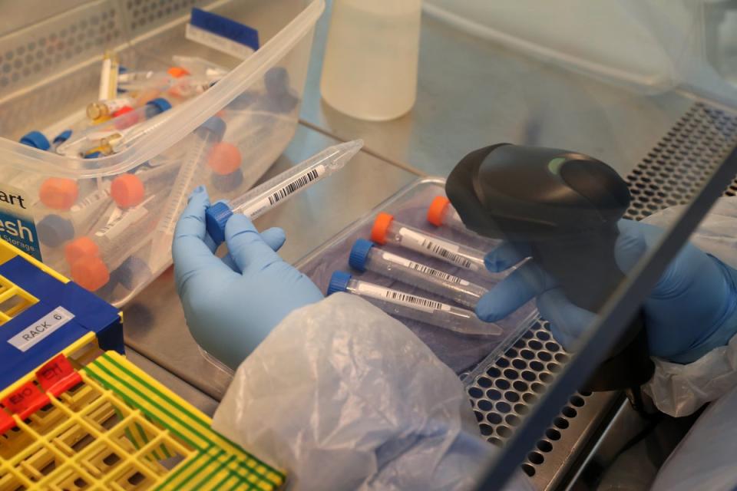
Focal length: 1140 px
range to the blue nitrile glove at <233, 283> = 665 millimeters
3D dist the clear plastic tray at <417, 217> to the blue nitrile glove at <233, 283> = 266 millimeters
the test tube at <414, 306> distance from lens = 806 millimeters
the clear plastic tray at <417, 217> camera range = 899 millimeters
Distance (the red rack clip at <57, 375>, the barcode scanner at <558, 231>) = 295 millimeters
